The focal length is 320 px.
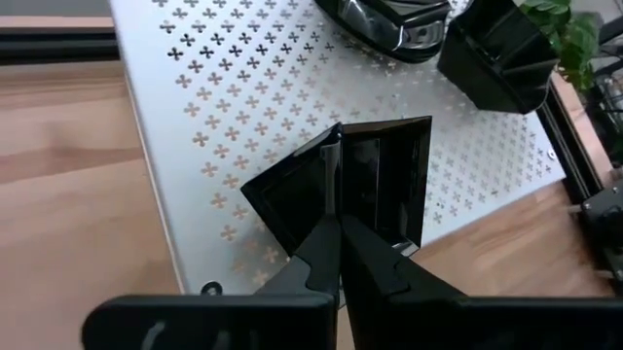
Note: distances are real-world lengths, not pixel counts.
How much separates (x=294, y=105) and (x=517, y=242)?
1.363 ft

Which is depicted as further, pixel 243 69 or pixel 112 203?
pixel 112 203

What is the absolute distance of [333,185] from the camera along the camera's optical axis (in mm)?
111

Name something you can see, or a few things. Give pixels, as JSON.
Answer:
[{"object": "glossy black square mini plate", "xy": [362, 180]}]

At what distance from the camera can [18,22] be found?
9.48 inches

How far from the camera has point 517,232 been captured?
1.458 feet

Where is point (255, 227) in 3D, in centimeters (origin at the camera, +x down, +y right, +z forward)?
(2.5, -2.8, 15.4)

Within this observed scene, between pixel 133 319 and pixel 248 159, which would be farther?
pixel 248 159

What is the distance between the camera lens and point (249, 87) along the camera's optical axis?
0.571 feet

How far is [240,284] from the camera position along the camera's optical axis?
144mm

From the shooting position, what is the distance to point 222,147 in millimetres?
159

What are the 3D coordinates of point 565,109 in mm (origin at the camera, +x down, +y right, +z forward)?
(-129, 475, 588)

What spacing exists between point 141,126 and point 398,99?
160 mm

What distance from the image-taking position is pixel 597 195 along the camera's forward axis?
1.716ft

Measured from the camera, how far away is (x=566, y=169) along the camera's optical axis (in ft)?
1.747

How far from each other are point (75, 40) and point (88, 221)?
0.489ft

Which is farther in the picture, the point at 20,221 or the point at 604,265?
the point at 604,265

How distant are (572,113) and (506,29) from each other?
507 millimetres
